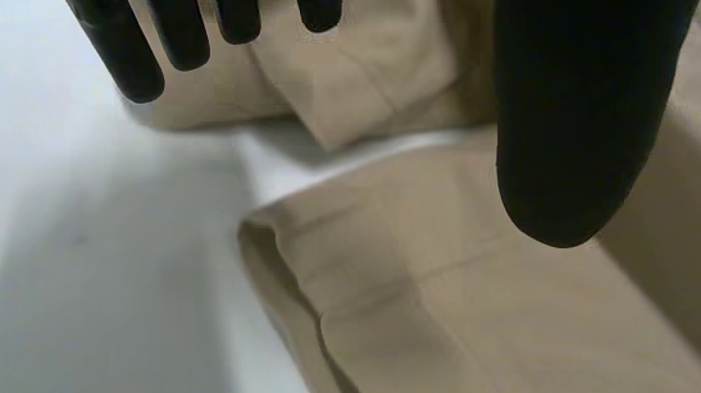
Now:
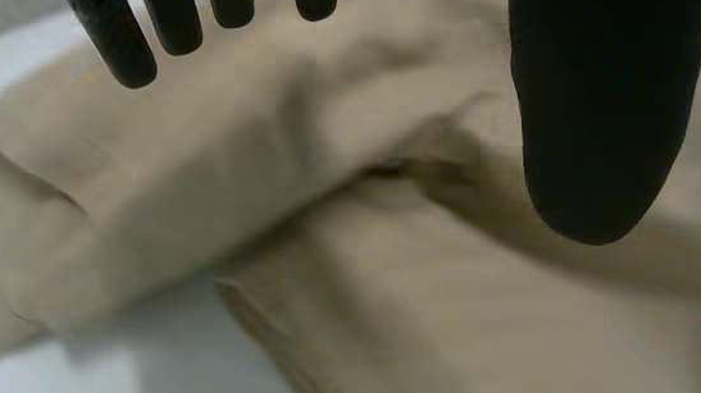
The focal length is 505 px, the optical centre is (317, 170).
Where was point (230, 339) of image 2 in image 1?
[235, 295]
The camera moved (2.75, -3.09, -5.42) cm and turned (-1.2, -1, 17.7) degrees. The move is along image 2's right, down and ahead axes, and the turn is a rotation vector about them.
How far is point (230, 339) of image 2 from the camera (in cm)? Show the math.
In image 1: (235, 295)
Lens distortion: small
Without the rotation = (235, 295) rotated by (1.2, 1, -17.7) degrees = (284, 301)
Parallax in x = 284 − 230 = 54 px
Pixels from centre = 284 − 317 = -33 px
Depth = (focal length × move right − pixels from centre × move ahead) ÷ parallax = (505 × 2.75 − (-33) × (-5.42)) ÷ 54 = (1388.75 − 178.86) ÷ 54 = 1209.89 ÷ 54 = 22.4 cm
